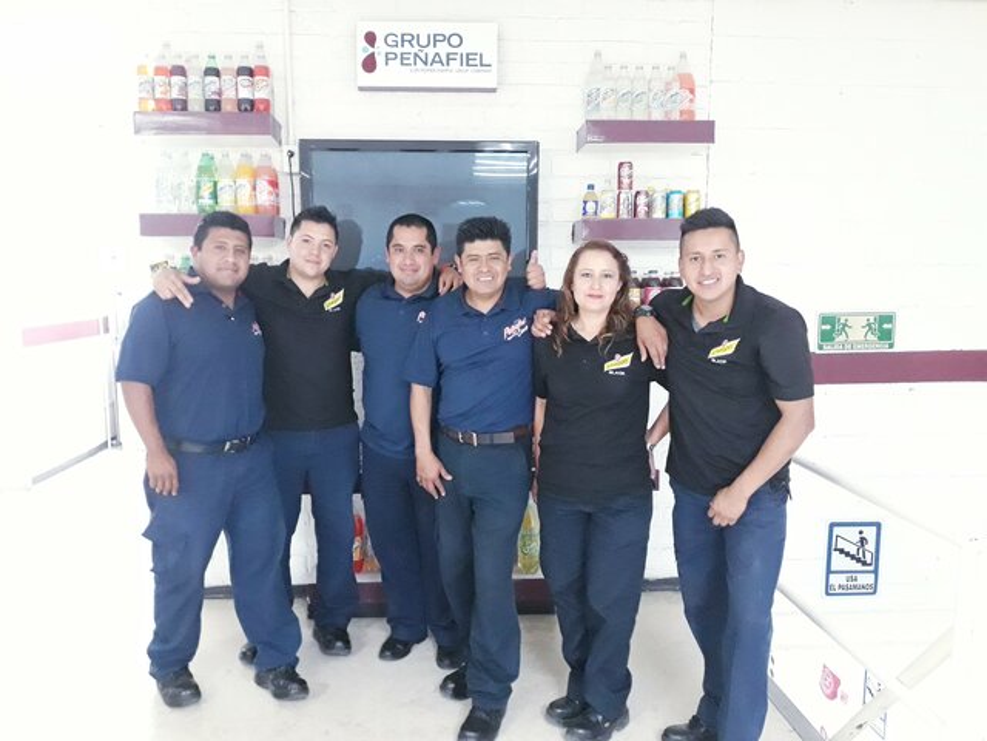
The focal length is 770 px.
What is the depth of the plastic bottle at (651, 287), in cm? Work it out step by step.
Edges: (649, 270), (650, 303)
Actual span ≈ 14.7 cm
Apparent span = √((650 - 649)² + (303 - 270)²) = 33 px
Depth = focal length × actual span / apparent span = 770 × 14.7 / 33 = 343.0 cm
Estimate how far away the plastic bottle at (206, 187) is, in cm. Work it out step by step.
Edges: (206, 152), (206, 213)
Actual span ≈ 26.2 cm
Apparent span = 213 - 152 = 61 px
Depth = focal length × actual span / apparent span = 770 × 26.2 / 61 = 330.7 cm
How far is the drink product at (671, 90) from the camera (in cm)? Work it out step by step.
Edges: (673, 66), (671, 120)
Actual span ≈ 23.1 cm
Apparent span = √((673 - 671)² + (120 - 66)²) = 54 px
Depth = focal length × actual span / apparent span = 770 × 23.1 / 54 = 329.4 cm
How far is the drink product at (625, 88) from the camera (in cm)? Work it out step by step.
Edges: (625, 64), (623, 119)
Actual span ≈ 23.4 cm
Apparent span = √((625 - 623)² + (119 - 64)²) = 55 px
Depth = focal length × actual span / apparent span = 770 × 23.4 / 55 = 327.6 cm
